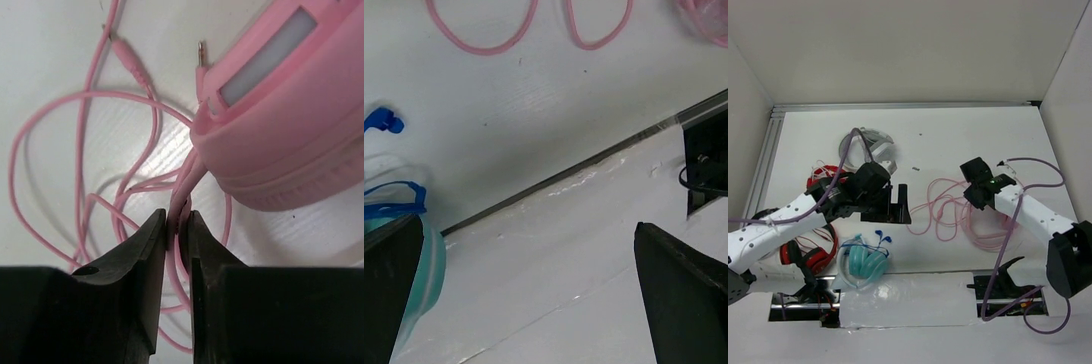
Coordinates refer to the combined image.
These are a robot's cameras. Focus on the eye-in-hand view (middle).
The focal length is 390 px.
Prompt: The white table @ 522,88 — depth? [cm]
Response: ~32.2 cm

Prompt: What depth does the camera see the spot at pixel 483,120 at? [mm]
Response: ~318 mm

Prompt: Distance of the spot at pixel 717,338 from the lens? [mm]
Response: ~78 mm

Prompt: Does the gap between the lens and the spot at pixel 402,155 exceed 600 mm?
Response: nope

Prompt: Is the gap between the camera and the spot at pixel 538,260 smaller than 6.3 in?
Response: nope

